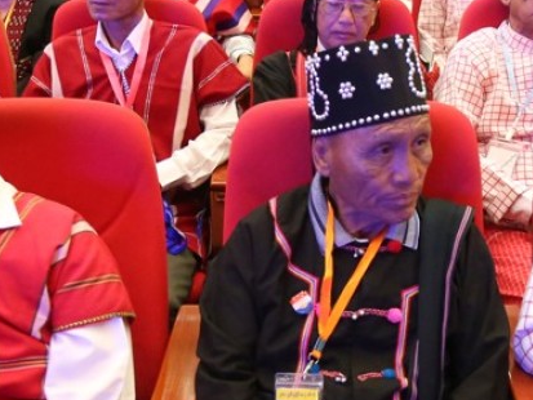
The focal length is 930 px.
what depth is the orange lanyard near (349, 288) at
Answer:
131cm
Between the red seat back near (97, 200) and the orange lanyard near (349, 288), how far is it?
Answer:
44cm
